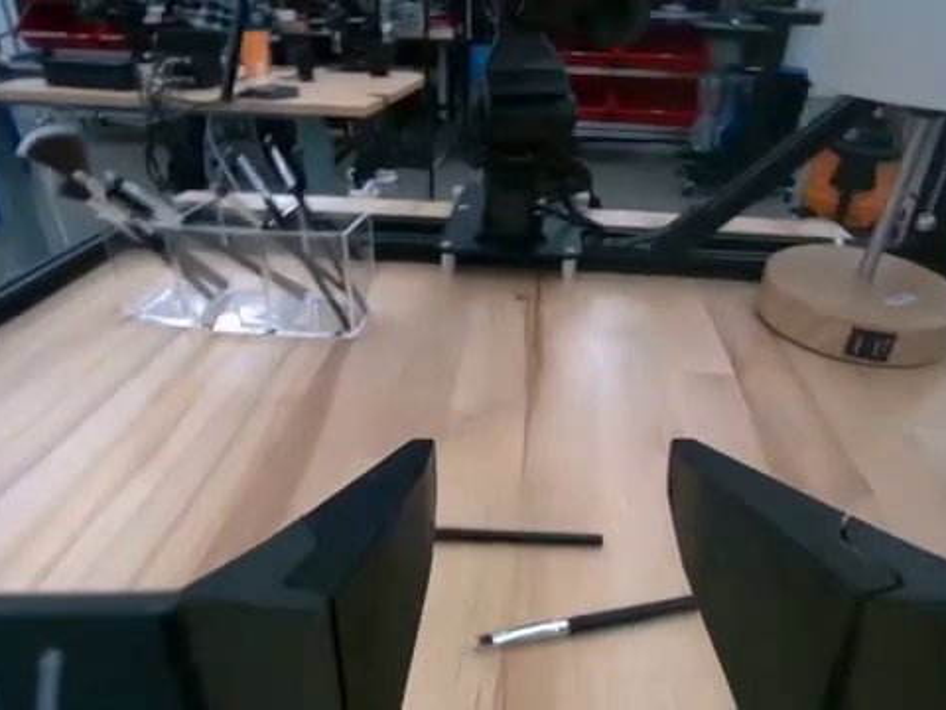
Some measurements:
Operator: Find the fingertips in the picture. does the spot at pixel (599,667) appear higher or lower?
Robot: Lower.
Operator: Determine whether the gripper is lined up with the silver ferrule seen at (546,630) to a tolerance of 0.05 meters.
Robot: no
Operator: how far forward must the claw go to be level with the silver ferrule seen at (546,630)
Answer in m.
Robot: About 0.106 meters.
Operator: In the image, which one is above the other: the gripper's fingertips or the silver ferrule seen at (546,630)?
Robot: The gripper's fingertips.
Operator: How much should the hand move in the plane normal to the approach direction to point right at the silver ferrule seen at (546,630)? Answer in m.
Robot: 0.009 meters to the right, 0.132 meters down.
